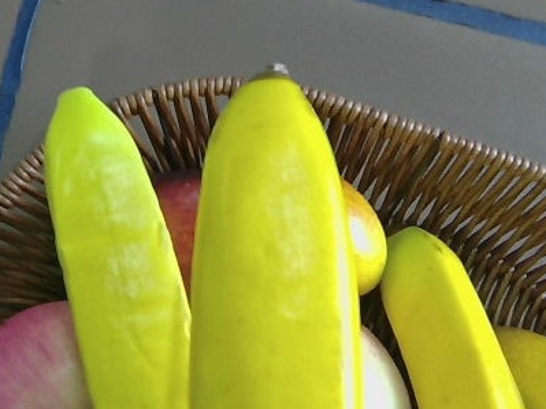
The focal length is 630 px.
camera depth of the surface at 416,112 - 0.288 meters
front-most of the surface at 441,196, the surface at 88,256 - The surface at 88,256
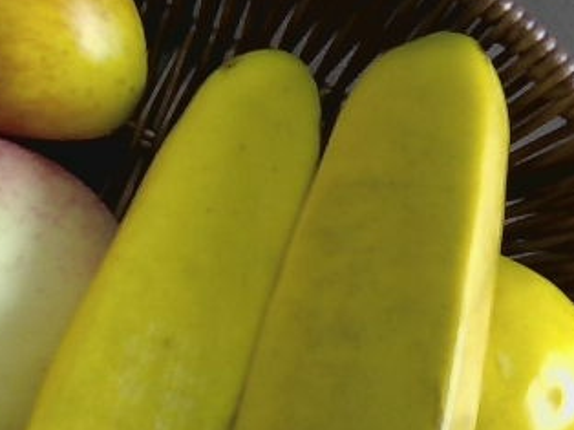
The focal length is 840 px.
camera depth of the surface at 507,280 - 0.179 meters
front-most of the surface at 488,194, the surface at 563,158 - The surface at 488,194
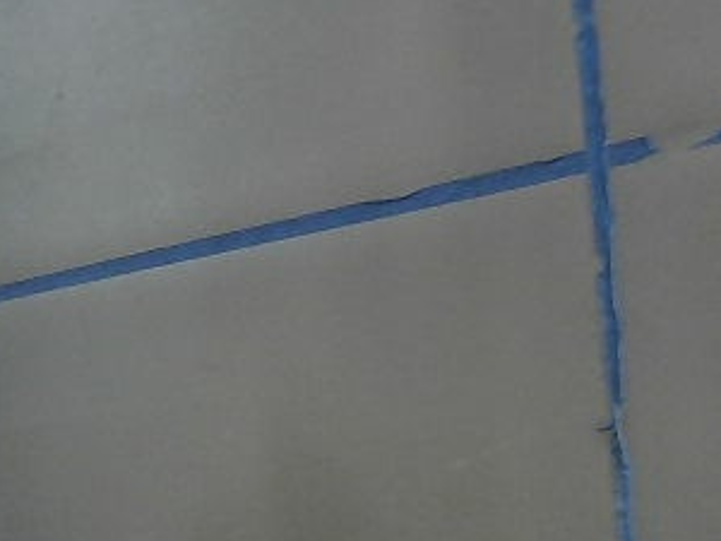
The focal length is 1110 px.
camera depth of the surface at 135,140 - 0.620 meters
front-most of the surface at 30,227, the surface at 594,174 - The surface at 594,174
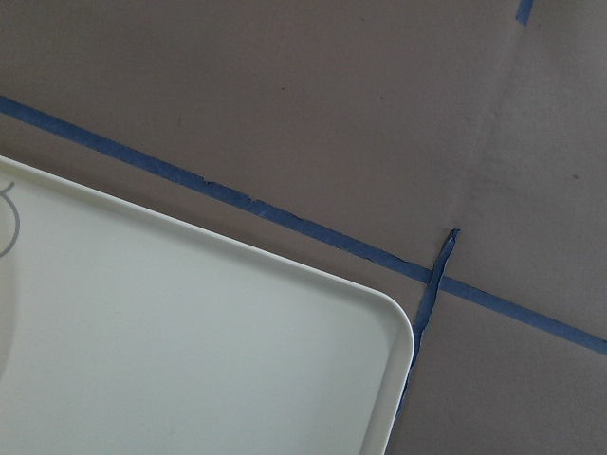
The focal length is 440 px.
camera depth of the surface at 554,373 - 0.306 meters
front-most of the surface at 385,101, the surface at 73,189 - The surface at 73,189
